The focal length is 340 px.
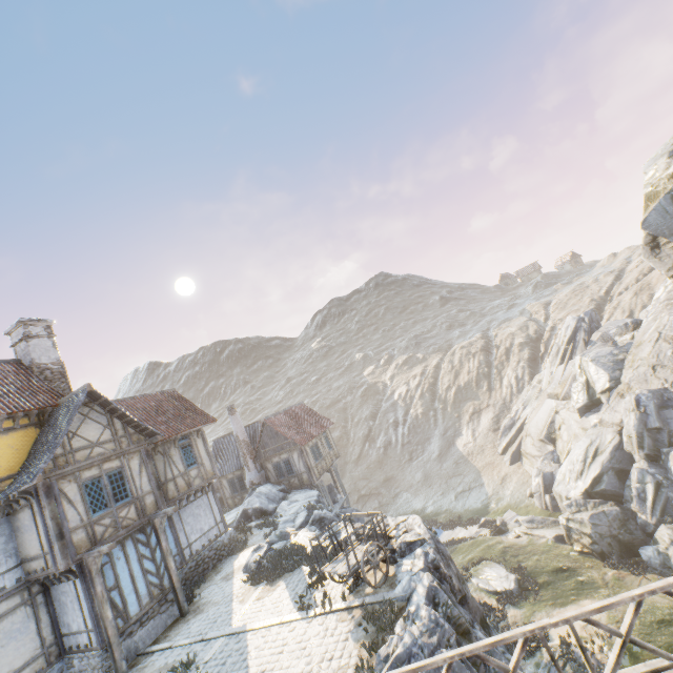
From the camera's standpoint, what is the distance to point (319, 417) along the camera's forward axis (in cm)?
3222

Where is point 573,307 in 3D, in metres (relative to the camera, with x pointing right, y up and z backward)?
(35.37, 4.31, -50.19)

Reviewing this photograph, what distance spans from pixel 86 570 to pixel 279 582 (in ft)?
22.0

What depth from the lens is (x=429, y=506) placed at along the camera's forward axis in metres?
35.7

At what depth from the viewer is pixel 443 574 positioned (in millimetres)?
9945

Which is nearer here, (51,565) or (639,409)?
(51,565)

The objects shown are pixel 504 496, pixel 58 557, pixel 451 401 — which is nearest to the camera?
pixel 58 557

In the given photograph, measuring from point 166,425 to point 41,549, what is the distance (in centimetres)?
720

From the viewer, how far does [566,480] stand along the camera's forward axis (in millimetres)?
23969

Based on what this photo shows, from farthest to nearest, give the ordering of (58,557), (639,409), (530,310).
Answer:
(530,310) > (639,409) > (58,557)

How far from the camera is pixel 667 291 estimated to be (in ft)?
80.4

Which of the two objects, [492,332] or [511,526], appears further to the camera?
[492,332]

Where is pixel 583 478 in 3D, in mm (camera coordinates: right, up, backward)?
(16557, -9567, -22594)

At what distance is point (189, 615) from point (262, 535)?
5.93 m

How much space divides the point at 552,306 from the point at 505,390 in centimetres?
2166

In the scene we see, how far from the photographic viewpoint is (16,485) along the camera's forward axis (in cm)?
1163

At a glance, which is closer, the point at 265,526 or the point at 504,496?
the point at 265,526

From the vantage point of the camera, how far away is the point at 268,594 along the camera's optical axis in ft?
40.7

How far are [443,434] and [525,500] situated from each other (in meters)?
17.4

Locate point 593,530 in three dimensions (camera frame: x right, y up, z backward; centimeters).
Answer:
(1442, -1088, -1888)

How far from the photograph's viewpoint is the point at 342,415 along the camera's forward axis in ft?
210

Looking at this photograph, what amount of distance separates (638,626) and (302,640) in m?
13.8

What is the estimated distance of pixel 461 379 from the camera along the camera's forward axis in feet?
176
